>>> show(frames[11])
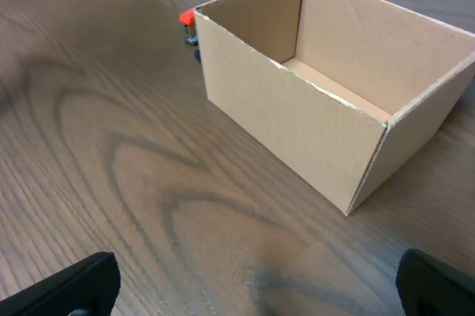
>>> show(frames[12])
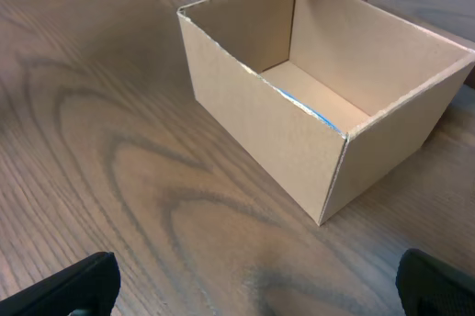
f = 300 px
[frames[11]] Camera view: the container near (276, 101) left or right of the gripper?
Right
